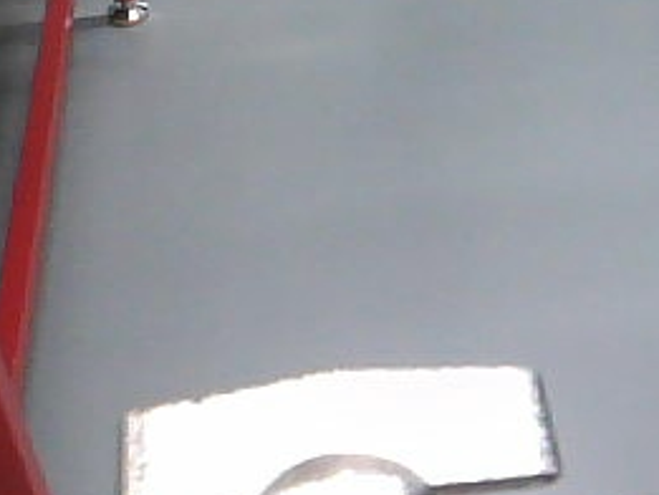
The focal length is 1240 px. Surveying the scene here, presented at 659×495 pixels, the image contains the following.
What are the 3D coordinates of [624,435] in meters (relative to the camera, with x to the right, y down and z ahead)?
(0.360, 0.229, 1.522)

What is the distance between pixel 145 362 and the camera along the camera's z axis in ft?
5.47

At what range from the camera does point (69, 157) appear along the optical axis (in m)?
2.05

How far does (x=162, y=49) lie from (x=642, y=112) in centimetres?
87.0

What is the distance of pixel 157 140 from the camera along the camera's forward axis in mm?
2069

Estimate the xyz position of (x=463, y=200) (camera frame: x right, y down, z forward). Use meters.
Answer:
(0.202, -0.071, 1.887)

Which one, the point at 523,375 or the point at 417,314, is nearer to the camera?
the point at 523,375

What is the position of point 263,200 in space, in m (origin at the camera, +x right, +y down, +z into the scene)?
(-0.101, -0.072, 1.922)

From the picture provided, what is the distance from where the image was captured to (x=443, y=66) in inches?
85.69

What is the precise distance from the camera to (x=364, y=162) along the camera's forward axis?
197.3 centimetres

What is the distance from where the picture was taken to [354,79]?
216.0 cm

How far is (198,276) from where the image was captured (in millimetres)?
1795

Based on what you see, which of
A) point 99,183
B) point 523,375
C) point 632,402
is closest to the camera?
point 523,375

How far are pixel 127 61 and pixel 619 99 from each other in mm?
875

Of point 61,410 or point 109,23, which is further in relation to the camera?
point 109,23

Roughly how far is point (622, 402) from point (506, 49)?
33.36 inches

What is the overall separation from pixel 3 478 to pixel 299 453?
0.98m

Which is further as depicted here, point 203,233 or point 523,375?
point 203,233

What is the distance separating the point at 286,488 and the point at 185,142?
1.90 m

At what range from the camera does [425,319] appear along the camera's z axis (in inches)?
66.77

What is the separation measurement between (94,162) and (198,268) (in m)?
0.34

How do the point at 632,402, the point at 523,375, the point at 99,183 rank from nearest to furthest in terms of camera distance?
the point at 523,375 → the point at 632,402 → the point at 99,183

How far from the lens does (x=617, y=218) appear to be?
1.83 meters
